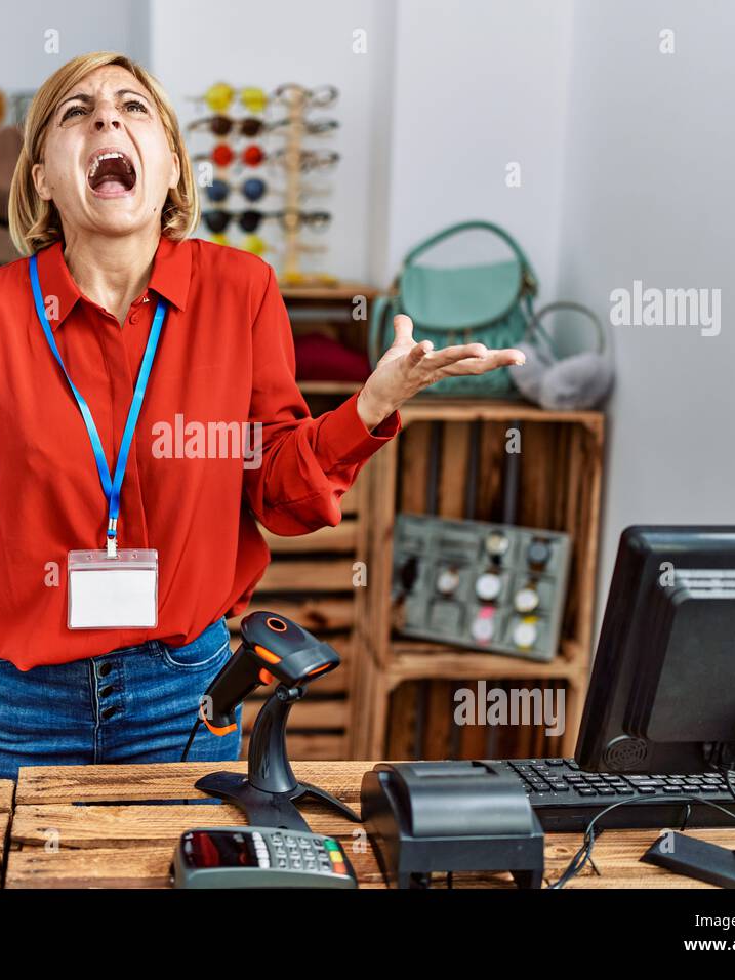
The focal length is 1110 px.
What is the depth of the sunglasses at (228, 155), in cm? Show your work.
Endpoints: (207, 155), (267, 155)
Physical size ≈ 17.9 cm
Size in pixels = 267 - 207 = 60 px
Depth = focal length * physical size / size in pixels = 1110 * 17.9 / 60 = 331.1 cm
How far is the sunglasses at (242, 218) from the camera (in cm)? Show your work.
Endpoints: (202, 219), (264, 219)
Physical size ≈ 18.7 cm
Size in pixels = 264 - 202 = 62 px
Depth = focal length * physical size / size in pixels = 1110 * 18.7 / 62 = 334.8 cm
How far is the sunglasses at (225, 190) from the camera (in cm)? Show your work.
Endpoints: (205, 190), (267, 189)
Physical size ≈ 18.6 cm
Size in pixels = sqrt((267 - 205)^2 + (190 - 189)^2) = 62 px
Depth = focal length * physical size / size in pixels = 1110 * 18.6 / 62 = 333.0 cm
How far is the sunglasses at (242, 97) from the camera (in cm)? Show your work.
Endpoints: (203, 95), (267, 105)
Physical size ≈ 19.2 cm
Size in pixels = sqrt((267 - 203)^2 + (105 - 95)^2) = 65 px
Depth = focal length * physical size / size in pixels = 1110 * 19.2 / 65 = 327.9 cm
